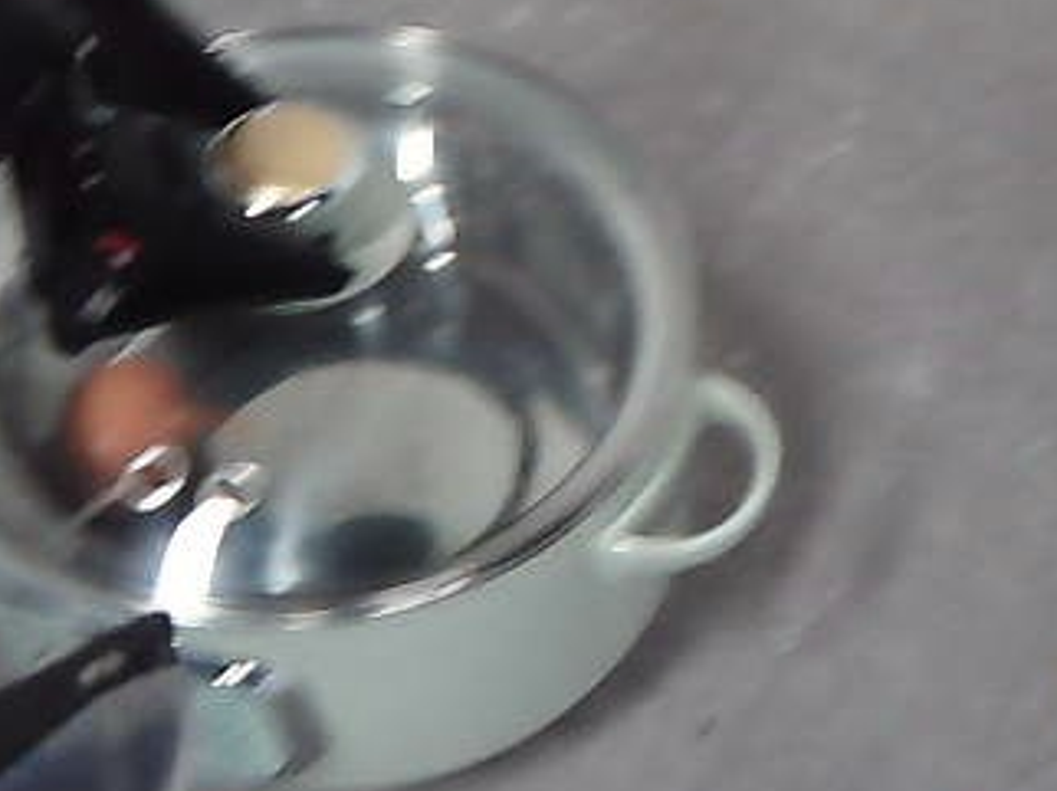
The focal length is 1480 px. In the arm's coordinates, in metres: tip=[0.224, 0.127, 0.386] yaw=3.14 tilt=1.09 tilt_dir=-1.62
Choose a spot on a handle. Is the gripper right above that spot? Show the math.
Handle: pixel (723, 402)
Spot straight below the gripper: below the image
Offset right in the image: about 0.048 m
Offset up in the image: about 0.227 m
Image right, in the arm's axes = (cos(yaw), sin(yaw)) = (cos(3.14), sin(3.14)) = (-1.000, 0.002)
Image up, in the arm's axes = (-sin(yaw), cos(yaw)) = (-0.002, -1.000)
Move = offset right * image right + offset up * image up = 0.048 * (-1.000, 0.002) + 0.227 * (-0.002, -1.000) = (-0.048, -0.227) m
Target = tip + move = (0.224, 0.127) + (-0.048, -0.227) = (0.176, -0.100) m
Length of the move = sqrt((-0.048)^2 + (-0.227)^2) = 0.232 m
Lined up (within 0.02 m)? 0.232 >= 0.02, so no
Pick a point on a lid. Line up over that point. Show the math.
Lid: pixel (425, 425)
Spot straight below the gripper: below the image
Offset right in the image: about -0.052 m
Offset up in the image: about 0.281 m
Image right, in the arm's axes = (cos(yaw), sin(yaw)) = (cos(3.14), sin(3.14)) = (-1.000, 0.002)
Image up, in the arm's axes = (-sin(yaw), cos(yaw)) = (-0.002, -1.000)
Move = offset right * image right + offset up * image up = -0.052 * (-1.000, 0.002) + 0.281 * (-0.002, -1.000) = (0.051, -0.281) m
Target = tip + move = (0.224, 0.127) + (0.051, -0.281) = (0.275, -0.154) m
Length of the move = sqrt(0.051^2 + (-0.281)^2) = 0.286 m
Lined up before moving (within 0.02 m)? 0.286 >= 0.02, so no
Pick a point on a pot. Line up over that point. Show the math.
Pot: pixel (402, 513)
Spot straight below the gripper: below the image
Offset right in the image: about -0.056 m
Offset up in the image: about 0.241 m
Image right, in the arm's axes = (cos(yaw), sin(yaw)) = (cos(3.14), sin(3.14)) = (-1.000, 0.002)
Image up, in the arm's axes = (-sin(yaw), cos(yaw)) = (-0.002, -1.000)
Move = offset right * image right + offset up * image up = -0.056 * (-1.000, 0.002) + 0.241 * (-0.002, -1.000) = (0.056, -0.241) m
Target = tip + move = (0.224, 0.127) + (0.056, -0.241) = (0.280, -0.114) m
Length of the move = sqrt(0.056^2 + (-0.241)^2) = 0.247 m
Lined up before moving (within 0.02 m)? 0.247 >= 0.02, so no
